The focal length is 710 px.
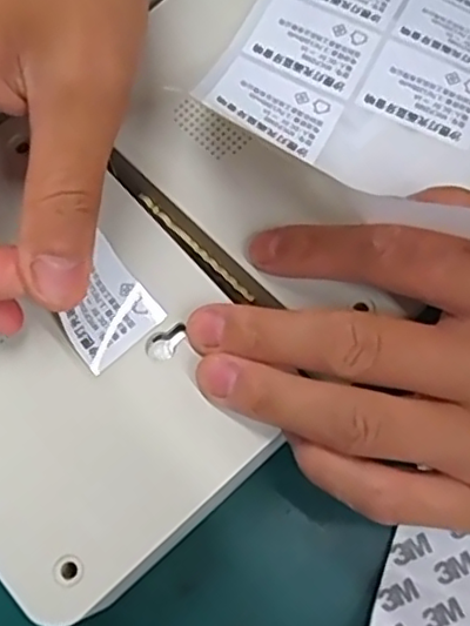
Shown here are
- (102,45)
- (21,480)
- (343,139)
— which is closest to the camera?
(102,45)

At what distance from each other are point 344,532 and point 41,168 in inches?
6.32

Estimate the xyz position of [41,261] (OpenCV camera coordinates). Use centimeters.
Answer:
(-5.3, -1.4, 19.2)

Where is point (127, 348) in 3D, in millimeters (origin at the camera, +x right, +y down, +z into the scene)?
(-33, 11, 219)

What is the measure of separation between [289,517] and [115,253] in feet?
0.371

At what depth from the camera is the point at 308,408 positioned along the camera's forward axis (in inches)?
7.50

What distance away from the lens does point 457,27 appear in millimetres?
251

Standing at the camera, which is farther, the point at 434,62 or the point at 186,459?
the point at 434,62

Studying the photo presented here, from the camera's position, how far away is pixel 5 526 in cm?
20.8

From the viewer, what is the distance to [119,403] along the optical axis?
8.55 inches

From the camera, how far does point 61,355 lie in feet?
0.719

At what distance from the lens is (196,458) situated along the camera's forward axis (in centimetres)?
21.1

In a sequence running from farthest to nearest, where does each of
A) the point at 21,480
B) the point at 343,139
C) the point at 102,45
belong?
the point at 343,139 > the point at 21,480 > the point at 102,45

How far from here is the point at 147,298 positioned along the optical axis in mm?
222

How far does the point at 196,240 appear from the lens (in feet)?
0.808

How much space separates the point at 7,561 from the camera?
0.671 feet

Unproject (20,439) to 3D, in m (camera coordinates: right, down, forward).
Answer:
(-0.065, 0.038, 0.214)

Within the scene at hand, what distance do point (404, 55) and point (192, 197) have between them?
0.294ft

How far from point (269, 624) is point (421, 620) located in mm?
51

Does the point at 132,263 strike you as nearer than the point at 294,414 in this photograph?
No

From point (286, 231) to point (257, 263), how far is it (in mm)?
13

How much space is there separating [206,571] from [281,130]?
15.4 centimetres

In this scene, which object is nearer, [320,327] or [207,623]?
[320,327]
